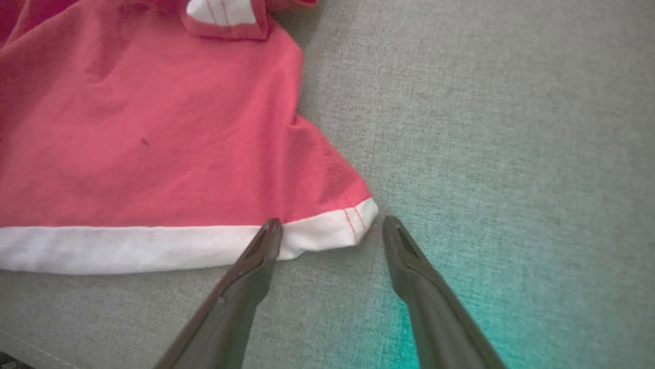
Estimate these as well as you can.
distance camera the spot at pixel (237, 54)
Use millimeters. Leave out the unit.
103
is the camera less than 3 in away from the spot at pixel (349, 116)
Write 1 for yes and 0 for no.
0
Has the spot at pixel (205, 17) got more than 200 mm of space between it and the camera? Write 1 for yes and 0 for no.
0
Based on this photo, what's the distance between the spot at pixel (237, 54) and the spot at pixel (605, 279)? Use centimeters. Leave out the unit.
16.5
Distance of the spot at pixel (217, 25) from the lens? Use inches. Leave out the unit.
3.8
